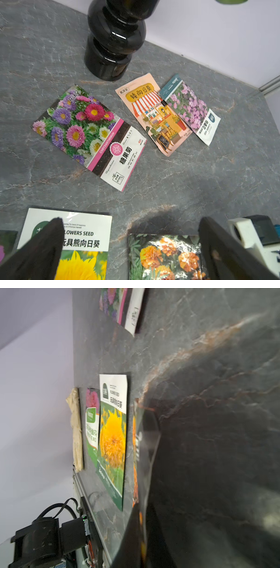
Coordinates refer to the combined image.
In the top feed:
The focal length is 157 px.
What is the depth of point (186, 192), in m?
0.312
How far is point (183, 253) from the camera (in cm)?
24.4
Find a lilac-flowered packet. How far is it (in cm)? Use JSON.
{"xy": [190, 109], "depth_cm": 40.3}
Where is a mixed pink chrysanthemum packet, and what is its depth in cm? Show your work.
Position in the image: (89, 135)
Opposite edges: (52, 105), (135, 165)
Size in the image = √((135 − 52)² + (165 − 105)²) = 102 px
Actual size ≈ 17.3 cm
Distance from the camera = focal length × actual size / size in the image = 157 × 17.3 / 102 = 26.6 cm
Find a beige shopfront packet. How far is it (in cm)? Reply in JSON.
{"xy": [154, 116], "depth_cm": 34.6}
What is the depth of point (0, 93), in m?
0.242
